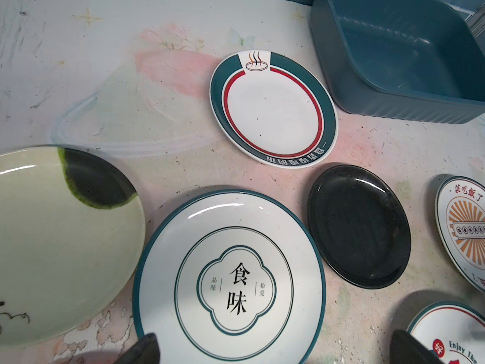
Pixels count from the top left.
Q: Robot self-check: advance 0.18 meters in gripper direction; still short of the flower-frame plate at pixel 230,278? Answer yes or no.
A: No
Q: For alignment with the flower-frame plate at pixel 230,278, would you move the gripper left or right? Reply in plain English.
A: Relative to the end effector, the flower-frame plate at pixel 230,278 falls on the left.
